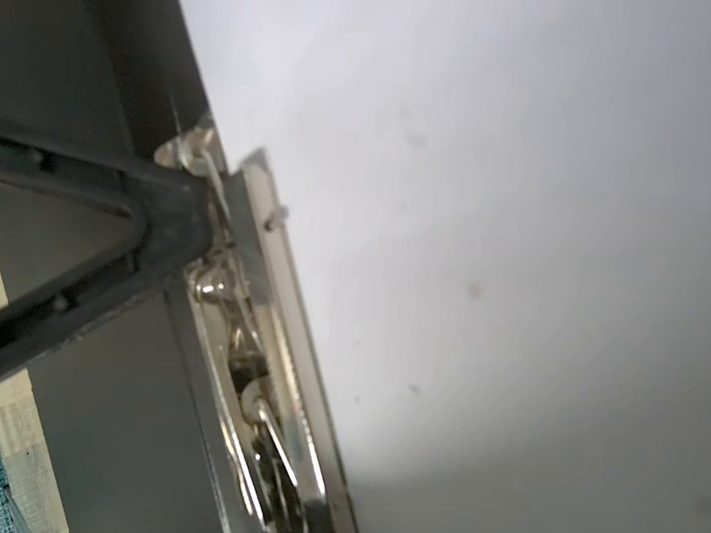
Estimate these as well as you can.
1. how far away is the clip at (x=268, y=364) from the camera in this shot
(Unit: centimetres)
9.1 cm
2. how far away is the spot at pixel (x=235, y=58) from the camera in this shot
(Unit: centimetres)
7.7 cm
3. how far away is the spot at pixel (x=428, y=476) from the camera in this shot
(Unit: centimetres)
7.5 cm
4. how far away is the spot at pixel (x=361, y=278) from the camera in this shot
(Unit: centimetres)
7.0 cm
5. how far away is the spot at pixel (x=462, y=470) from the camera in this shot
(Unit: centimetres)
7.0 cm
